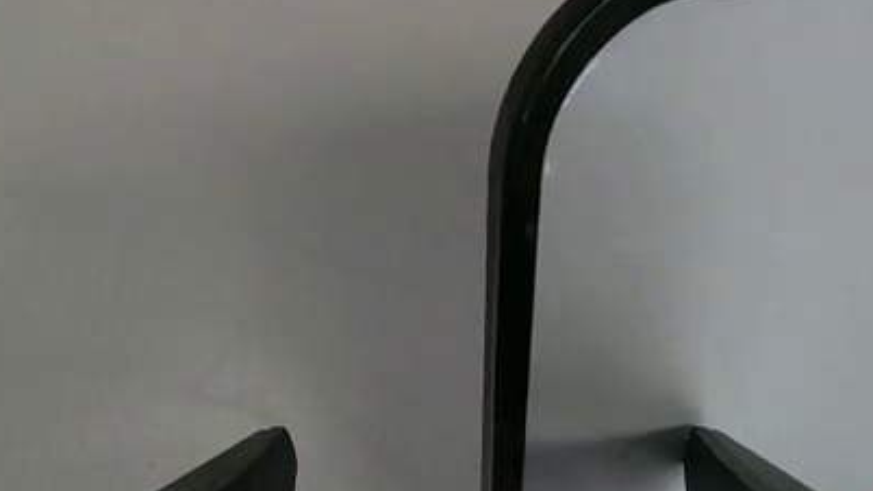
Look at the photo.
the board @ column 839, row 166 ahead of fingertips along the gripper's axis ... 0.022 metres
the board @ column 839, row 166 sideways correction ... Right: 0.054 metres
